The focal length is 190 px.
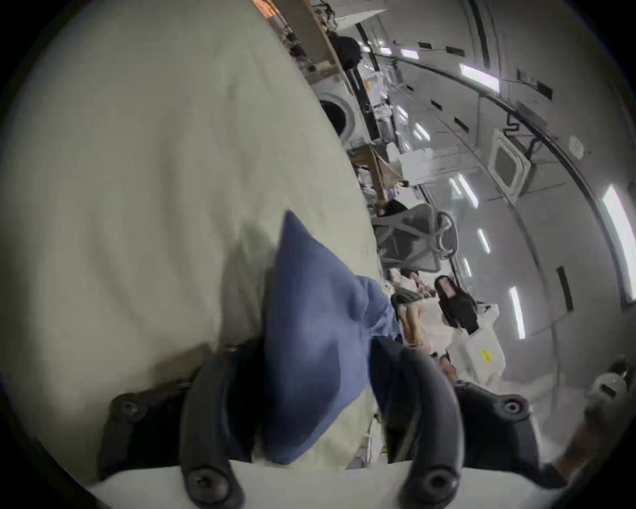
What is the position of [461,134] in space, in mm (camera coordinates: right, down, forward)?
(5507, -4649, 4865)

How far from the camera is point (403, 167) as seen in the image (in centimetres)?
579.2

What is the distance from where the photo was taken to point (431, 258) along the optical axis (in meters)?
1.185

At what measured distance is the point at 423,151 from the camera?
5.611 m

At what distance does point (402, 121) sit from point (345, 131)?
8.143 metres

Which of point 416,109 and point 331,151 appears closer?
point 331,151

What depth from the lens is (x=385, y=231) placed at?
1.288 metres

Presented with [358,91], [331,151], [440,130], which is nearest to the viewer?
[331,151]

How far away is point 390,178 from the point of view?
156.4 cm

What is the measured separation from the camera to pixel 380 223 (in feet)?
4.283

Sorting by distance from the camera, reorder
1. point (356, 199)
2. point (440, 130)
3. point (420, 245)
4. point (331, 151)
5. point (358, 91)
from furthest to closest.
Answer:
point (440, 130), point (420, 245), point (358, 91), point (356, 199), point (331, 151)

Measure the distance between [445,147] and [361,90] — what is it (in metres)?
6.857

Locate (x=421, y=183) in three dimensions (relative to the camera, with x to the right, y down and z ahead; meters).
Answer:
(3.974, -2.776, 6.272)

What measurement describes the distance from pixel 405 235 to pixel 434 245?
214 millimetres

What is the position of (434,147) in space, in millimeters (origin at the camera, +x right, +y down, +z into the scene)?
(4417, -4072, 5526)

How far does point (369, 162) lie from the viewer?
4.470 ft

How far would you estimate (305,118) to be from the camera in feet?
0.957

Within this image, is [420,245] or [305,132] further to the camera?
[420,245]

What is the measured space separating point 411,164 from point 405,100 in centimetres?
361.0

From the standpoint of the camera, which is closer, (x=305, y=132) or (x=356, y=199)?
(x=305, y=132)

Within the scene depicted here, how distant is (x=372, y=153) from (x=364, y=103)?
0.404m

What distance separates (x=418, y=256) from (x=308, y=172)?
123.8 centimetres

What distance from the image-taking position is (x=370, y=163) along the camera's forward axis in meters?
1.375
